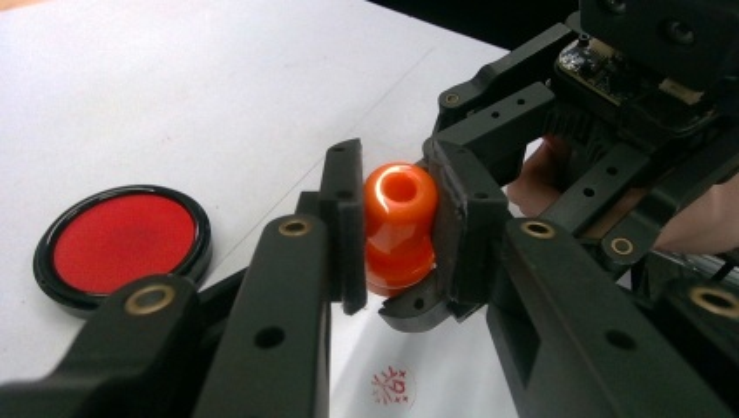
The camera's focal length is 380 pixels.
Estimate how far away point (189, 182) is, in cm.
21.3
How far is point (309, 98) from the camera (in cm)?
29.0
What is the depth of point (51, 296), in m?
0.147
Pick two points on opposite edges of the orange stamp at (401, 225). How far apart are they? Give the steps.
True span ~ 3.6 cm
Opposite edges: (401, 162), (401, 291)
Span in pixels = 291 - 162 = 129 px
